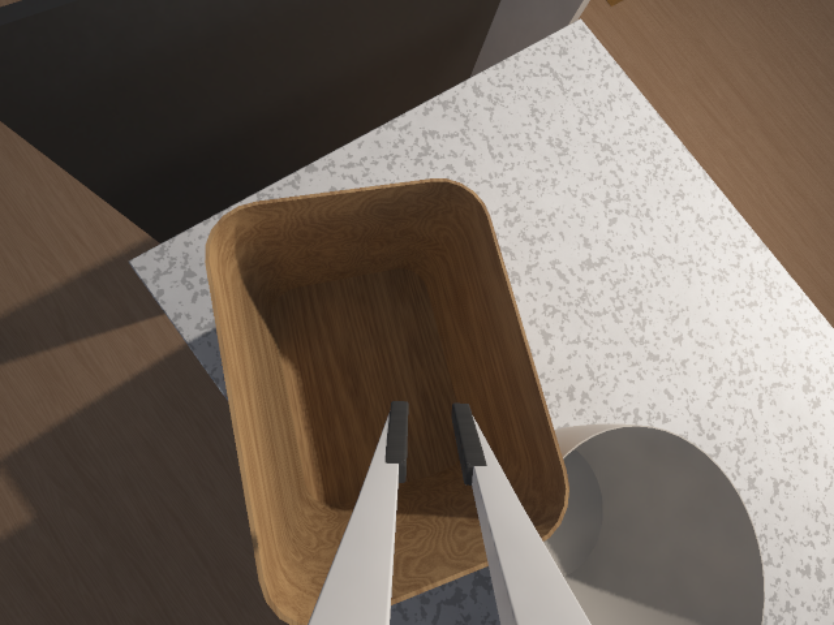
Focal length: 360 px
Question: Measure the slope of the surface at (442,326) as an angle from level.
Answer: ~88 deg

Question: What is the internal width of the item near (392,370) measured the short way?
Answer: ~22 cm

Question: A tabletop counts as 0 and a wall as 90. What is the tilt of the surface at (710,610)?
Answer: ~84 deg

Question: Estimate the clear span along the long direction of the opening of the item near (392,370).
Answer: ~29 cm

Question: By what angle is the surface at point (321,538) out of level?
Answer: ~90 deg

